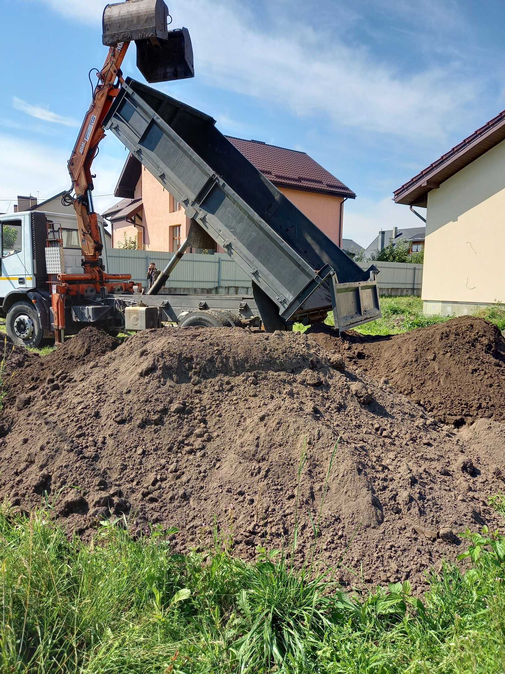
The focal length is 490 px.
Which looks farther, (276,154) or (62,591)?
(276,154)

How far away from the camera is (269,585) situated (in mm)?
2393

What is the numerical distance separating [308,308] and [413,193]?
882 cm

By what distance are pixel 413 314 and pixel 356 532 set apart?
12.2 m

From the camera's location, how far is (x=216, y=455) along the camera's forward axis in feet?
11.7

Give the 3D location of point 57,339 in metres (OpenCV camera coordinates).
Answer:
(-3.92, 0.06, 9.88)

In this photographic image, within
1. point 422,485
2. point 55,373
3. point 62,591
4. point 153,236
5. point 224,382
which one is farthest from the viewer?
point 153,236

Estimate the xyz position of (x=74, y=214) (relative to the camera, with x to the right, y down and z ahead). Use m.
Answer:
(-3.87, -2.65, 10.72)

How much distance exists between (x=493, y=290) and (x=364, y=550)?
37.8ft

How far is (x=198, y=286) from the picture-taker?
79.2 feet

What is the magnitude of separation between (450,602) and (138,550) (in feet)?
5.36

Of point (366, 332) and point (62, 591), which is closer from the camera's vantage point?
point (62, 591)

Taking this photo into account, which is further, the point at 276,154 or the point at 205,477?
the point at 276,154

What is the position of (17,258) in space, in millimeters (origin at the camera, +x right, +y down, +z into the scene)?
(-4813, -1597, 10109)

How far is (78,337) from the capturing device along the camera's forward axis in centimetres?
643

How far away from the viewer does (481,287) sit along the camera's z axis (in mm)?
12906

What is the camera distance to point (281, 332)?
5234mm

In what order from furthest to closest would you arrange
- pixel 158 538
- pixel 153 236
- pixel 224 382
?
pixel 153 236, pixel 224 382, pixel 158 538

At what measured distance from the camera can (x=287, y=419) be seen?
147 inches

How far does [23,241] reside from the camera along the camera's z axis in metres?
10.0

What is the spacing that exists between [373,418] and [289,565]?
1.86 meters

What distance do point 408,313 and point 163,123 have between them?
9675 millimetres

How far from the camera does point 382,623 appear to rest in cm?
239
